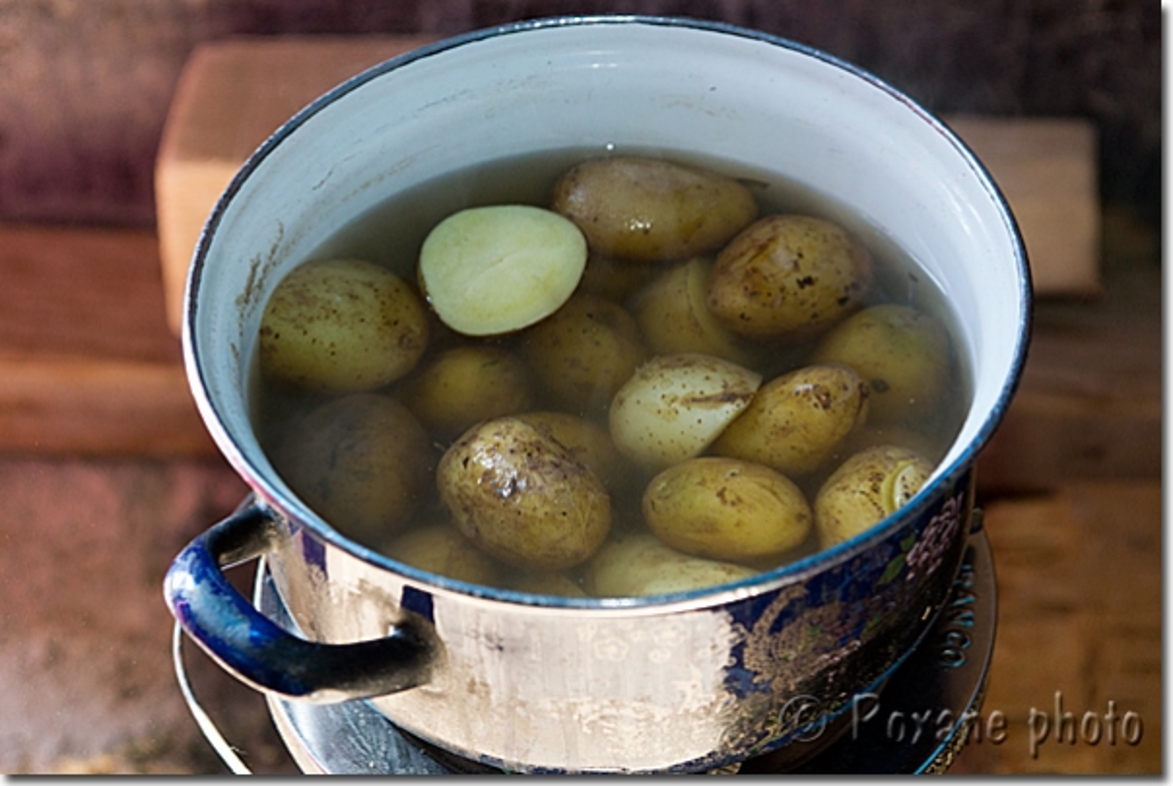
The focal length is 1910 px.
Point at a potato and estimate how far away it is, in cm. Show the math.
Position in the image: (653, 208)
Endpoints: (554, 198), (756, 216)
Size in the image = sqrt((756 - 554)**2 + (216 - 198)**2) = 203 px
True size ~ 6.4 cm
Depth = focal length * true size / size in the image = 1910 * 6.4 / 203 = 60.2 cm
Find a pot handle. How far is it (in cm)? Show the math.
Position in the image: (272, 641)
Endpoints: (171, 565), (404, 689)
Size in the image = sqrt((404 - 171)**2 + (689 - 565)**2) = 264 px
True size ~ 6.3 cm
Depth = focal length * true size / size in the image = 1910 * 6.3 / 264 = 45.6 cm
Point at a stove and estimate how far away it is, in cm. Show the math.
Position in the image: (837, 744)
Endpoints: (208, 738), (983, 686)
Size in the image = sqrt((983 - 208)**2 + (738 - 686)**2) = 777 px
True size ~ 22.3 cm
Depth = focal length * true size / size in the image = 1910 * 22.3 / 777 = 54.8 cm
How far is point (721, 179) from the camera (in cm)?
60.4
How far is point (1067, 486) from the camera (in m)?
0.90
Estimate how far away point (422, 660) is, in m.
0.47
